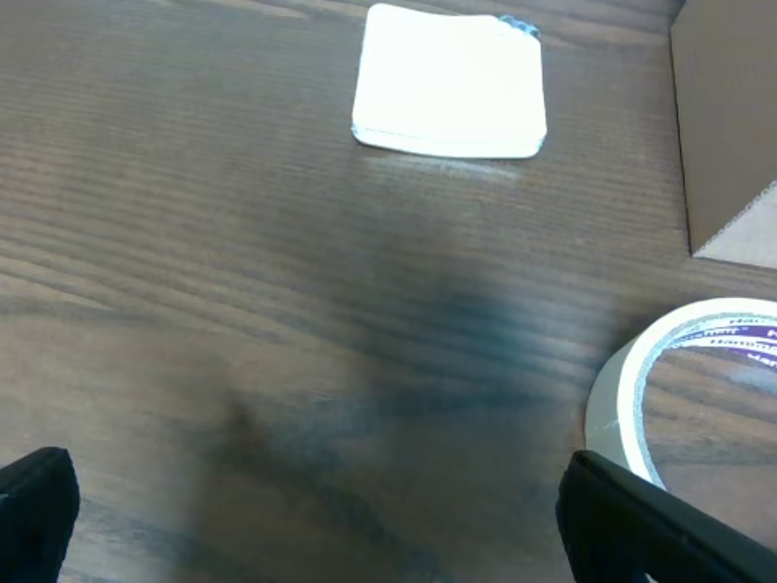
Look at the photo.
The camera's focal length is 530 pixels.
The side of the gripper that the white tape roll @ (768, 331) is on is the right.
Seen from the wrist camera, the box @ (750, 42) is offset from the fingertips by 16.0 centimetres to the right.
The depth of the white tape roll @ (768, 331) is 16.4 centimetres.
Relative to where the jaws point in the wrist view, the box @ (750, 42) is 7.0 centimetres up.
